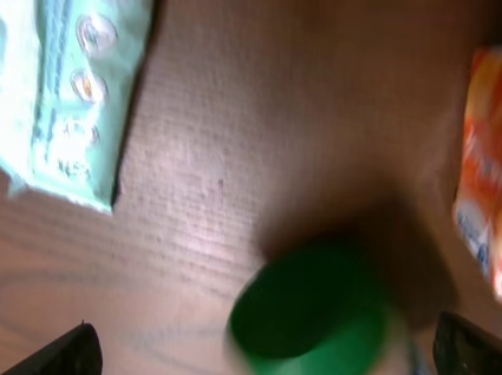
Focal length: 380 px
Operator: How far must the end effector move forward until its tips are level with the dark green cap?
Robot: 32mm.
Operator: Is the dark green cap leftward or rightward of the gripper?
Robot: Right.
